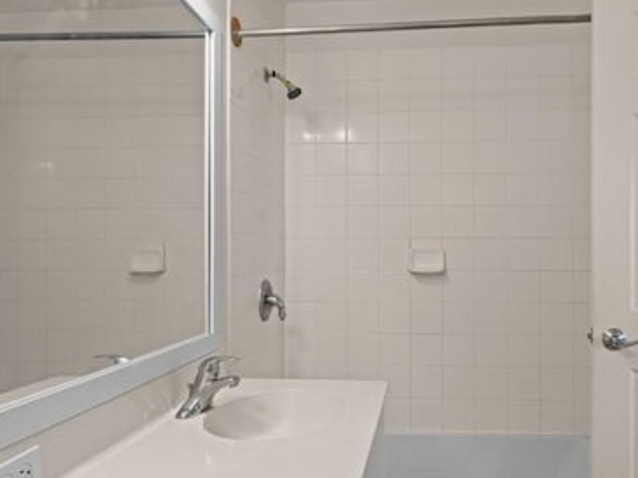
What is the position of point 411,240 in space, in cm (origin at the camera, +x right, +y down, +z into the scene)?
(47, 1, 263)

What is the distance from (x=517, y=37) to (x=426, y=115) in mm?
575

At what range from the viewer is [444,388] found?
2.55 metres

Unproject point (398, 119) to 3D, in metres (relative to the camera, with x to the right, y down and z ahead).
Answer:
(0.41, -0.59, 2.67)

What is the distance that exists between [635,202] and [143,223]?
1434 mm

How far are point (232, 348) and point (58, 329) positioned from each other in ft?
2.85

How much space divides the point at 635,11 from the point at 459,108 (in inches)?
42.0

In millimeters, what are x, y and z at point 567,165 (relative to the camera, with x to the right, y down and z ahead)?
(1225, -360, 2484)

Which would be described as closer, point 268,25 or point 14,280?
point 14,280

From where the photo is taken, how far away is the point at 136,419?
1189 millimetres

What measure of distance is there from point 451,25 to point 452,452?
1.91 metres

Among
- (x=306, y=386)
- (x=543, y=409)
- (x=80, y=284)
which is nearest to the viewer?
(x=80, y=284)

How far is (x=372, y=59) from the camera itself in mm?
2720

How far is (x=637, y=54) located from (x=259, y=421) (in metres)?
1.58

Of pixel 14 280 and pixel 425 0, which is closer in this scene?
pixel 14 280

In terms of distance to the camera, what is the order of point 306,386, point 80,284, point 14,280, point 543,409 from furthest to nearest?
point 543,409
point 306,386
point 80,284
point 14,280

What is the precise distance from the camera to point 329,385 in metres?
1.54

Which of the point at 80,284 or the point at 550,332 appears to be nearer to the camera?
the point at 80,284

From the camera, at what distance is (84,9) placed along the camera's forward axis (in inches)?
47.7

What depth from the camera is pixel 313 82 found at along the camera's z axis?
109 inches

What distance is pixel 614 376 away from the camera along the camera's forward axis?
1544 millimetres

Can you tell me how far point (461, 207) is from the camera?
8.49 ft

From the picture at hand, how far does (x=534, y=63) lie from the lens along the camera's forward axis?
8.36 feet
